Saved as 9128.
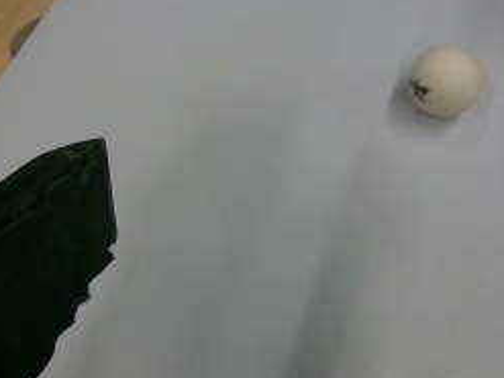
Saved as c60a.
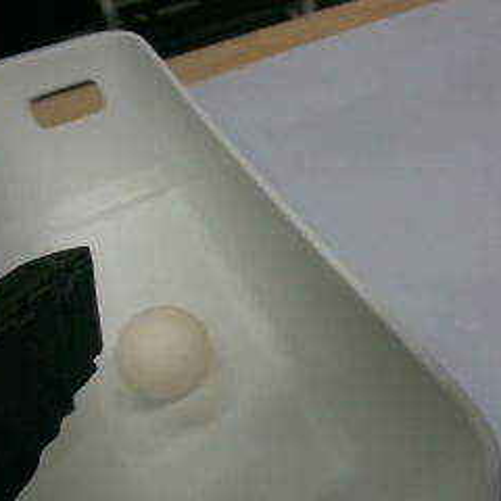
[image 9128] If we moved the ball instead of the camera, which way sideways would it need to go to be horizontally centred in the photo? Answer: left
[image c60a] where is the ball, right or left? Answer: left
